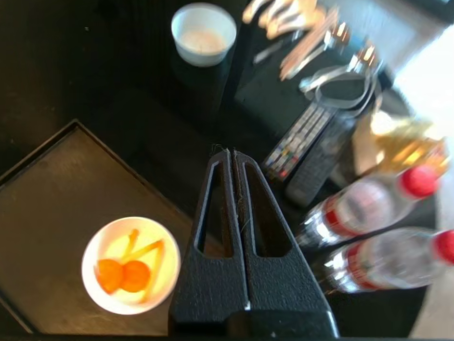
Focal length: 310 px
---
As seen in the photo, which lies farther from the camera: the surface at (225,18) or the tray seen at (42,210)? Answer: the surface at (225,18)
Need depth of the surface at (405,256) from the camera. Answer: approximately 14 in
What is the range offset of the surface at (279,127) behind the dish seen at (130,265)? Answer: approximately 7 in
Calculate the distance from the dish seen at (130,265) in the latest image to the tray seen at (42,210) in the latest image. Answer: approximately 6 in
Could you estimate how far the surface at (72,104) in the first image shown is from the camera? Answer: approximately 21 in
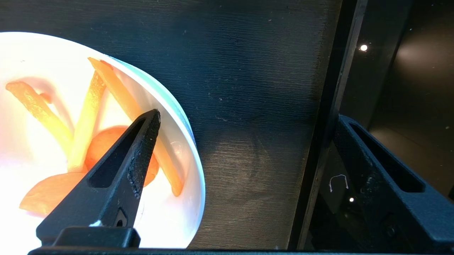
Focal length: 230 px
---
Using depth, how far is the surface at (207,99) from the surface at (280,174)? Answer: approximately 3 in
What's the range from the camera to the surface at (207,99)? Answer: approximately 5 in
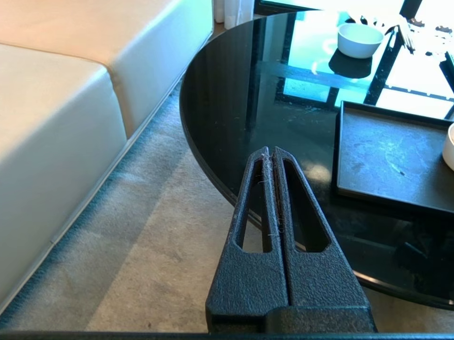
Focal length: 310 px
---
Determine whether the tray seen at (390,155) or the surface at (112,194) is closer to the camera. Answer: the tray seen at (390,155)
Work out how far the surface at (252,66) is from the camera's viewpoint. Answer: approximately 29 in
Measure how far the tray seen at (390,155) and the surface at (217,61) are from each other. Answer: approximately 18 in
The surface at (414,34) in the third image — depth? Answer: approximately 36 in
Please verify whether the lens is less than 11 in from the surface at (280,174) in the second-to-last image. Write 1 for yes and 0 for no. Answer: 1
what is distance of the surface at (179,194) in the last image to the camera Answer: approximately 41 in
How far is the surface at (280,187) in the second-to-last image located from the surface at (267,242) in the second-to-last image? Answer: approximately 2 in
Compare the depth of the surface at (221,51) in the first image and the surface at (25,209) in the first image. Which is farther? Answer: the surface at (221,51) in the first image
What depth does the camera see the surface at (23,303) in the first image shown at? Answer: approximately 15 in
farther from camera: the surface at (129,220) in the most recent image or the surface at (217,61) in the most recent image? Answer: the surface at (129,220) in the most recent image
